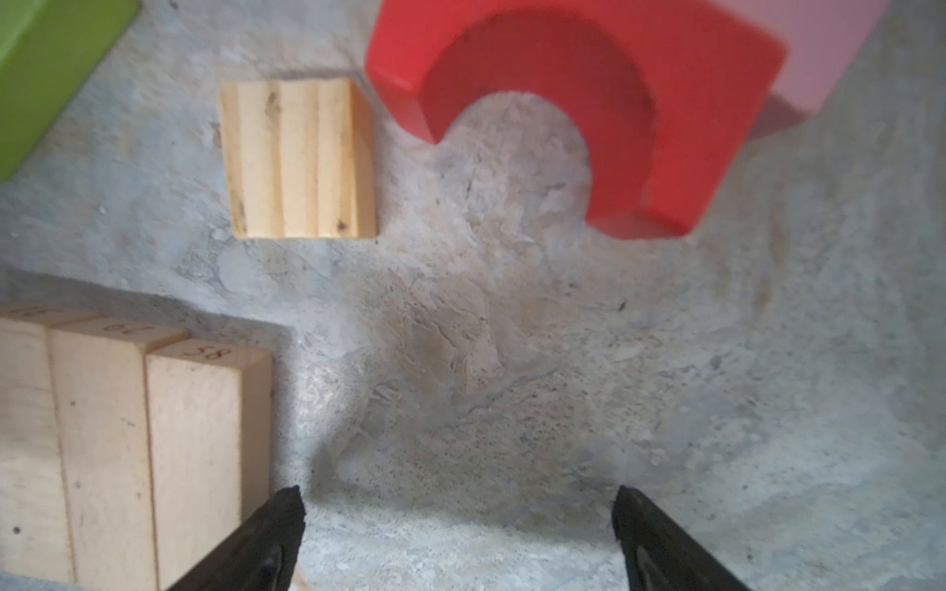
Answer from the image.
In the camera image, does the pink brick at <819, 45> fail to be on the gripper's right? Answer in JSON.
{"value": "no"}
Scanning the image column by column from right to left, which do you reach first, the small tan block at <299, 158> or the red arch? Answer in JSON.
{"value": "the red arch"}
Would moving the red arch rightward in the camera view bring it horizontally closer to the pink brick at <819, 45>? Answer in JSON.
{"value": "yes"}
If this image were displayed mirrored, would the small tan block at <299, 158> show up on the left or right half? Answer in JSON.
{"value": "right"}
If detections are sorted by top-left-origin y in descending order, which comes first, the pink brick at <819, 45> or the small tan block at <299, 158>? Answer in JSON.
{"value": "the small tan block"}
